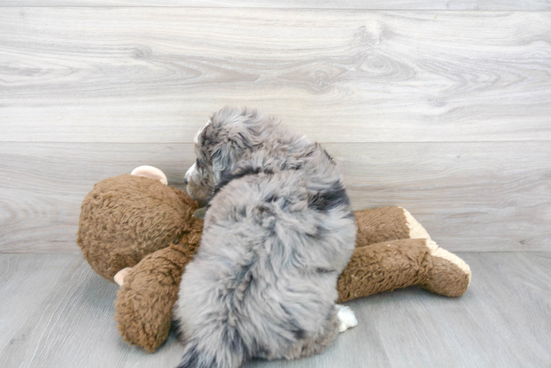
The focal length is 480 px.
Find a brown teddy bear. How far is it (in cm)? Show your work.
Pixel: (175, 239)
Opposite edges: (79, 245), (470, 270)
Size in pixels = √((470 − 79)² + (270 − 245)²) = 392 px
True size ≈ 55.0 cm
Distance from the camera = focal length × true size ÷ size in pixels = 480 × 55.0 ÷ 392 = 67.3 cm
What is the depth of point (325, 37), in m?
0.75
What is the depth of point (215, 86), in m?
0.76
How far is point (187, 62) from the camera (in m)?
0.75
